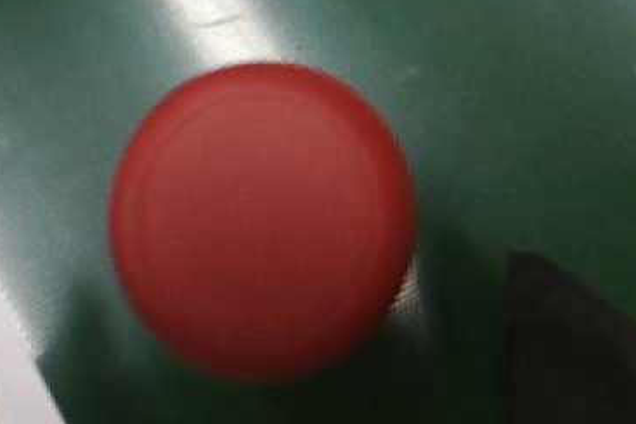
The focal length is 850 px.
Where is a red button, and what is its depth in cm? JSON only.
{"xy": [264, 206], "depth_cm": 10.8}
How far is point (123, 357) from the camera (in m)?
0.17
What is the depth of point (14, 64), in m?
0.18
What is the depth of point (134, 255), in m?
0.11
